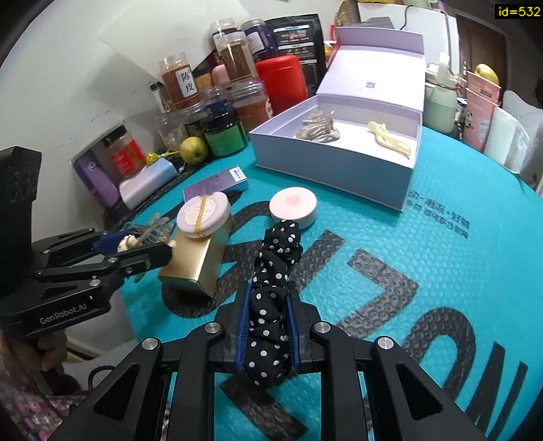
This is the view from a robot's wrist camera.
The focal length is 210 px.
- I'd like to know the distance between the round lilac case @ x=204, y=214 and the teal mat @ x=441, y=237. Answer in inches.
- Roughly 10in in a straight line.
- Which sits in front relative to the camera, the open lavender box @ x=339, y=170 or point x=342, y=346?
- Point x=342, y=346 sits closer.
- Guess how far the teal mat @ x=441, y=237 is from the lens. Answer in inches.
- It's about 7in away.
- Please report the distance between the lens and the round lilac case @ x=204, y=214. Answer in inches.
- It's about 7in away.
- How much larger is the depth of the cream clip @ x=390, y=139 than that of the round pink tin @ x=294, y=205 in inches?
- Roughly 2in.
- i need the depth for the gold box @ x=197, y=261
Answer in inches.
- 7in.
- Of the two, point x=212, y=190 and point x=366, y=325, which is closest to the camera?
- Point x=366, y=325.
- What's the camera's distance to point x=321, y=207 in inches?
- It's 9in away.
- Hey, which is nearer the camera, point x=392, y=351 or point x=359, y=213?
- Looks like point x=392, y=351.
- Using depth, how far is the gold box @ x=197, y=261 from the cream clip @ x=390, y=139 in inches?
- Around 13in.
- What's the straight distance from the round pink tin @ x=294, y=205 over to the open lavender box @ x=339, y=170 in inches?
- Roughly 3in in a straight line.
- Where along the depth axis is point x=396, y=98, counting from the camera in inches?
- It's roughly 11in from the lens.
